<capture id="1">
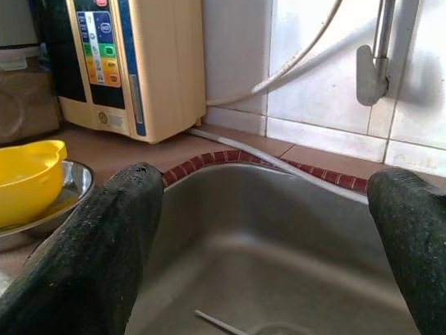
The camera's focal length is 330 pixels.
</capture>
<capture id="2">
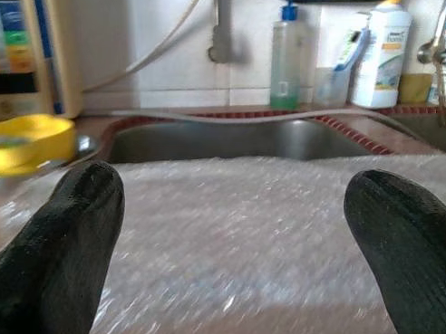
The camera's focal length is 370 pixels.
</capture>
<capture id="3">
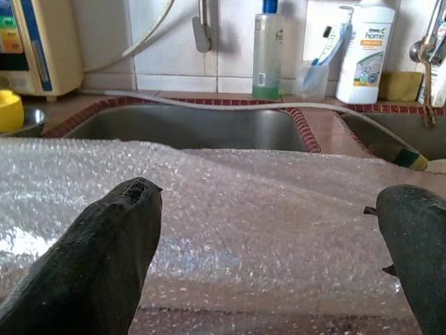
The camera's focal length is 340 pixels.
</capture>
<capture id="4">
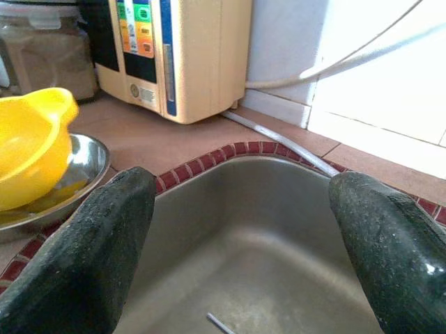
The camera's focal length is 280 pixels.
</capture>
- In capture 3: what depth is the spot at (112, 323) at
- 6.8 centimeters or so.
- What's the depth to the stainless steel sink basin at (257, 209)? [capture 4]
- 39.3 centimeters or so.
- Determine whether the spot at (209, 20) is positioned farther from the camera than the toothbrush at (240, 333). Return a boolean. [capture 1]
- True
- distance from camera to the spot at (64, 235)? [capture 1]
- 6.4 centimeters.
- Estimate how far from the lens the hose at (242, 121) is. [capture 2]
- Depth: 70.2 centimeters.
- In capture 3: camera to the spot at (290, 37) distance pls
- Depth: 72.8 centimeters.
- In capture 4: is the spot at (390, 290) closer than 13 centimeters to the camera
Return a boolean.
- True
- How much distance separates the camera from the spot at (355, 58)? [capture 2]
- Depth: 71.6 centimeters.
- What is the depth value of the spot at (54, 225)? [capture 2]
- About 6.9 centimeters.
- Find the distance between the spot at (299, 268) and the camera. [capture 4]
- Around 38.0 centimeters.
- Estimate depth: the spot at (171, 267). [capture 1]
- I'd estimate 47.1 centimeters.
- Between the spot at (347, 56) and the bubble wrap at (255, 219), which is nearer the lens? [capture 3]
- Closer: the bubble wrap at (255, 219)
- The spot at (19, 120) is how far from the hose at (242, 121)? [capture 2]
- The distance is about 38.7 centimeters.
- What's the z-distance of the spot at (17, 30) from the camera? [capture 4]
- The spot at (17, 30) sits about 37.7 centimeters away.
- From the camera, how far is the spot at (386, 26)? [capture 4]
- I'd estimate 30.3 centimeters.
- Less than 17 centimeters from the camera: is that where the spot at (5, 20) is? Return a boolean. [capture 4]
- False
